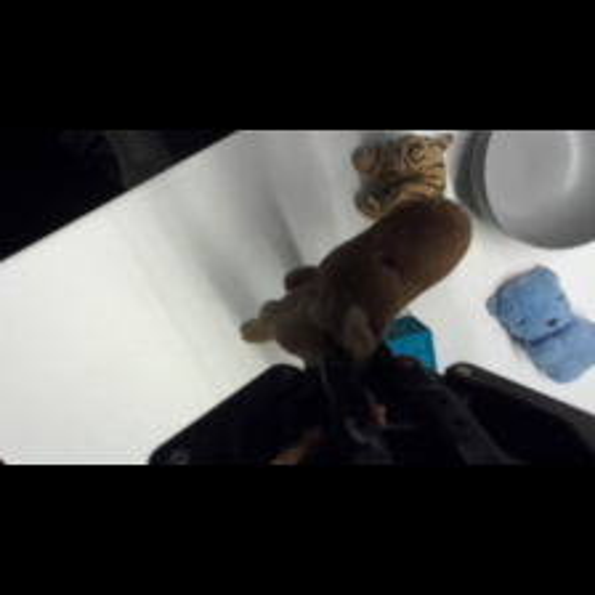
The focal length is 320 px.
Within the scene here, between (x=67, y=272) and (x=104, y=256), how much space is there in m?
0.048

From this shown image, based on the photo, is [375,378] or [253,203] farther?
[253,203]

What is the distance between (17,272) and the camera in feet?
1.201

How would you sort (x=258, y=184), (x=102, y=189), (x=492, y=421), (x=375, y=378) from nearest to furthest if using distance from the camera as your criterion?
(x=492, y=421) → (x=375, y=378) → (x=258, y=184) → (x=102, y=189)

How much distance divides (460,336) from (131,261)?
412mm

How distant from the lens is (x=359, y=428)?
0.265 ft

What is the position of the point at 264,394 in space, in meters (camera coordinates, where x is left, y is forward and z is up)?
(0.011, 0.103, -0.030)

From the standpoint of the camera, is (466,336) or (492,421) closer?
(492,421)

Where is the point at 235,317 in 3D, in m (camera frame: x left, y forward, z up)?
(0.078, 0.392, -0.019)

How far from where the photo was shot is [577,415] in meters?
0.092

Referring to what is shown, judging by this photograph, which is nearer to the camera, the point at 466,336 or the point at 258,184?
the point at 258,184

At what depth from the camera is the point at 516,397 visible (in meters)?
0.099

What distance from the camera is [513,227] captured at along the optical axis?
1.170 feet

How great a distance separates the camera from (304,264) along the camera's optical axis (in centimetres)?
37.9

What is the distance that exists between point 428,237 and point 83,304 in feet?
1.293

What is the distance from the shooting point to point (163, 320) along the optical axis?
15.31 inches

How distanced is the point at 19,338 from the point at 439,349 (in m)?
0.519

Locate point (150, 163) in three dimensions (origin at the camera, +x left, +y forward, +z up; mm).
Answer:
(527, 1139, 492)

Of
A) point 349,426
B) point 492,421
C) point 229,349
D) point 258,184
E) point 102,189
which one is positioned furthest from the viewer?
point 102,189

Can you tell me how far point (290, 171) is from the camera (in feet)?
1.154

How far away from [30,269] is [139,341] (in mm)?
142

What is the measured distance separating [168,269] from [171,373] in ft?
0.438

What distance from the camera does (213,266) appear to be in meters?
0.375
